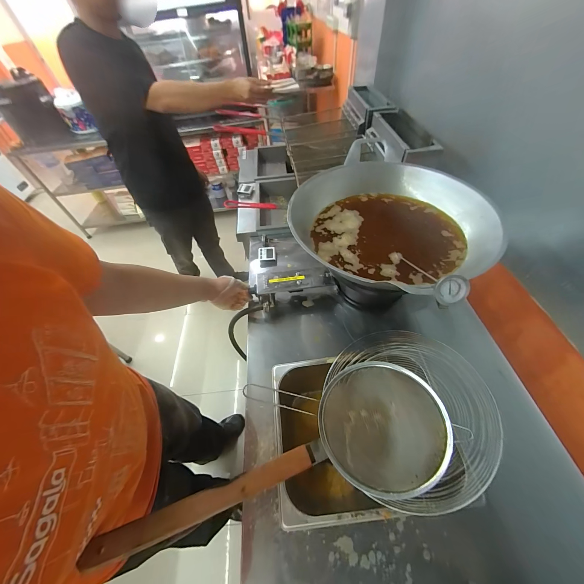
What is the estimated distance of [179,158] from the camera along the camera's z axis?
1286 millimetres

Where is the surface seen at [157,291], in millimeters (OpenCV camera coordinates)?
(-304, -2, 560)

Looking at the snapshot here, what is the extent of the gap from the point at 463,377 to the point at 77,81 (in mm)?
1522

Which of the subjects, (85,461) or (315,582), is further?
(315,582)

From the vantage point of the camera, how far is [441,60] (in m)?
1.22

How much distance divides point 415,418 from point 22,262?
57.9 centimetres

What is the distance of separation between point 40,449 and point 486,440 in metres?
0.55

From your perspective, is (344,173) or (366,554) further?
(344,173)

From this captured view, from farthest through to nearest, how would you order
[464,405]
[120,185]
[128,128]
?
[120,185]
[128,128]
[464,405]

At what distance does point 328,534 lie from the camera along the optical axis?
0.48m

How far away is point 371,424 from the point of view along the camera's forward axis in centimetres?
49.1

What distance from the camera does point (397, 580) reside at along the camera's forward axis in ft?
1.41

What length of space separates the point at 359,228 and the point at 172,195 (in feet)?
3.53

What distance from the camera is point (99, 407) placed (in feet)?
0.94

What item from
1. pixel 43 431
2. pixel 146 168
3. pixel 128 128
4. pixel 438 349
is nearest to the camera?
pixel 43 431

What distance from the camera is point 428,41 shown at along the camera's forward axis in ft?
4.10

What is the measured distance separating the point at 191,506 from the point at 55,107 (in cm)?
258.3

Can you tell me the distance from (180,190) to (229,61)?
1258 millimetres

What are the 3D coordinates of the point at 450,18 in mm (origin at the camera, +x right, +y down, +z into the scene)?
(713, -1230, 1111)

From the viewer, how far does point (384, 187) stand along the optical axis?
790mm

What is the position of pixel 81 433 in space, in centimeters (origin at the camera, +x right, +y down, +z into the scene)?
(-21.7, 14.6, 25.5)

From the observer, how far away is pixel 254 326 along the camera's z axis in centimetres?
80.6

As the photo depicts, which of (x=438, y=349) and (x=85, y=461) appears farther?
(x=438, y=349)
